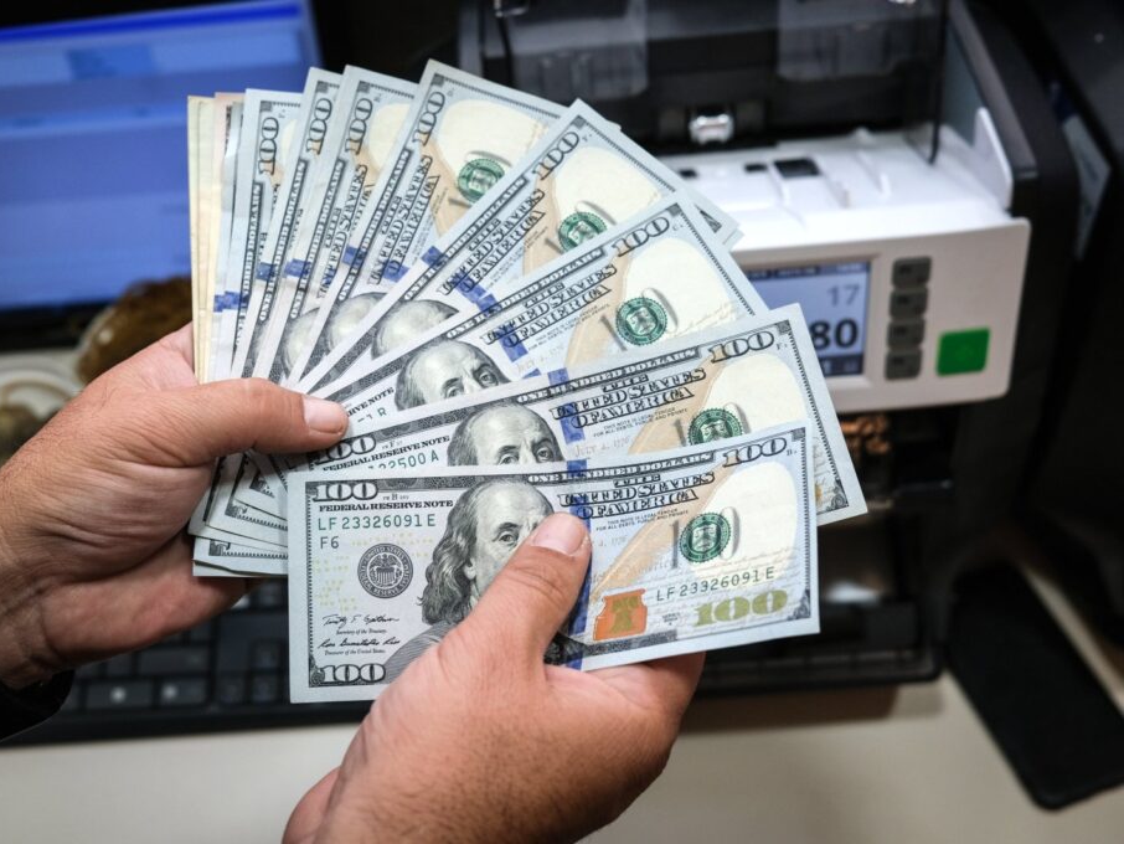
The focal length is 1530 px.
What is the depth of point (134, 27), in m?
0.583
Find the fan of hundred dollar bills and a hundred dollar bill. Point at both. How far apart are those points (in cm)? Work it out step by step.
Fan of hundred dollar bills: at (499, 377), depth ≈ 46.7 cm
Hundred dollar bill: at (624, 412), depth ≈ 45.5 cm
Difference in the image plane ≈ 3.8 cm
Depth difference = 46.7 − 45.5 = 1.2 cm
Distance = √(difference in the image plane² + depth difference²) = √(3.8² + 1.2²) = 4.0 cm
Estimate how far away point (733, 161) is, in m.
0.503
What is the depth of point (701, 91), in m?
0.499
